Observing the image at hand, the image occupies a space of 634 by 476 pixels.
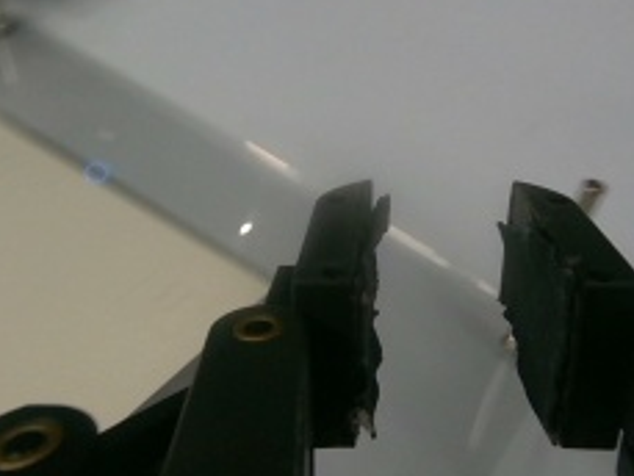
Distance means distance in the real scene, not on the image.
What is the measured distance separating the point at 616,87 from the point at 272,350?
0.779ft

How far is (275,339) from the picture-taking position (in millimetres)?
73

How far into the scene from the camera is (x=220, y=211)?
0.824 feet

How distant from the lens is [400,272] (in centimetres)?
22.3

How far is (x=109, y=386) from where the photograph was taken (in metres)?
0.220

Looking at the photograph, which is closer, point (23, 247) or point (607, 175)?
point (607, 175)

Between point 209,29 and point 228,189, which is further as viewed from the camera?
point 209,29

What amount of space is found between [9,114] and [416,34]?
0.654 ft

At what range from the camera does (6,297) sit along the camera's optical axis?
0.809 ft

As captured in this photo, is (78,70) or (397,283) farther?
(78,70)

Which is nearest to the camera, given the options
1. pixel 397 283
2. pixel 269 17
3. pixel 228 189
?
pixel 397 283

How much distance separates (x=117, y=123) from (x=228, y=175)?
0.066 m

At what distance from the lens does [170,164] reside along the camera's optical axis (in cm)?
26.9

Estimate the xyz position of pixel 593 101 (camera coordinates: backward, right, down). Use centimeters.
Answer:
(-24.7, 12.0, -6.0)

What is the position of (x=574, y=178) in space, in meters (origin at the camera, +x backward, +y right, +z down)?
(-0.230, 0.103, -0.024)

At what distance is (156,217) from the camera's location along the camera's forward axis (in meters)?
0.255

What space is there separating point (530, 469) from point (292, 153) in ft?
0.504

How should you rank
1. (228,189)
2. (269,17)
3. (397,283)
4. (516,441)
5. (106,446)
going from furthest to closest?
(269,17)
(228,189)
(397,283)
(516,441)
(106,446)

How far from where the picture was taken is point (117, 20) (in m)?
0.326

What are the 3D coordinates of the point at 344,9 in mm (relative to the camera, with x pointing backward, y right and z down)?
(-303, 15, -117)

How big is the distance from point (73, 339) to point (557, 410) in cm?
19.6

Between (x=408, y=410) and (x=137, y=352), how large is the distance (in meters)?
0.099

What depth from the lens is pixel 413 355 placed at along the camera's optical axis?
0.678 feet
